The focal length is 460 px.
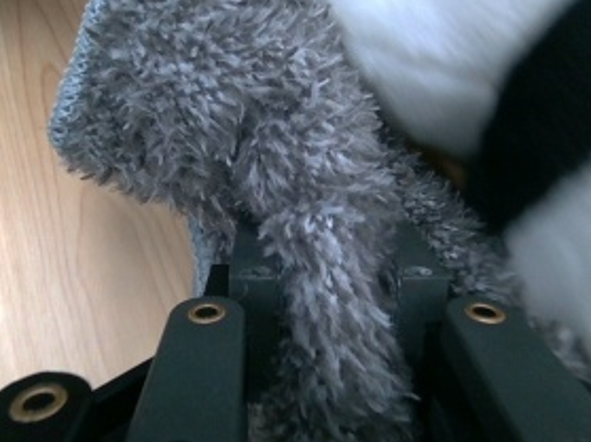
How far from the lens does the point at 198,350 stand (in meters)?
0.062

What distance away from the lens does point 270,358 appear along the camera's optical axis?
7.9 cm

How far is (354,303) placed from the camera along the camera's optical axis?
3.03 inches

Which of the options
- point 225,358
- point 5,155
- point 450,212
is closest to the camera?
point 225,358

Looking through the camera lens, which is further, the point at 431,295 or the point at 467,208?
the point at 467,208

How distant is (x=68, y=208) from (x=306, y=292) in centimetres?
11.3

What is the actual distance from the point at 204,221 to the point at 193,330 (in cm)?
3.5

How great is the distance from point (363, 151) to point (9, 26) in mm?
179

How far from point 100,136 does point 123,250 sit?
0.065 meters

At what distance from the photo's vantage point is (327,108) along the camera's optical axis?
0.088 m

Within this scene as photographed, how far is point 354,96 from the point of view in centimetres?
9.2

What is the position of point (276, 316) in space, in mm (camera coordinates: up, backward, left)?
(-16, -79, 3)

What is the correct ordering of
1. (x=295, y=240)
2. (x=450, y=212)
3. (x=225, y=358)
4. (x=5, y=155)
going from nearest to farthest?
(x=225, y=358)
(x=295, y=240)
(x=450, y=212)
(x=5, y=155)

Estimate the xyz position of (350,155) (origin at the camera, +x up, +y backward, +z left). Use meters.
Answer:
(0.012, -0.086, -0.010)

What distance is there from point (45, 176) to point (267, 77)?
0.112 m

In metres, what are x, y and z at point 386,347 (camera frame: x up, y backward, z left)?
(-0.021, -0.077, -0.015)

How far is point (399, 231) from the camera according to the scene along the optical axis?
89 millimetres

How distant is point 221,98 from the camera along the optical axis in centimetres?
8.8

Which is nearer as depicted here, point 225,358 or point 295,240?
point 225,358

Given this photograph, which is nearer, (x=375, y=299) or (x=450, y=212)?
(x=375, y=299)

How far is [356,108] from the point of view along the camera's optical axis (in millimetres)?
90

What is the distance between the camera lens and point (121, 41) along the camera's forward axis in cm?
9.0

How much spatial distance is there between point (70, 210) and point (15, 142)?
0.038 metres
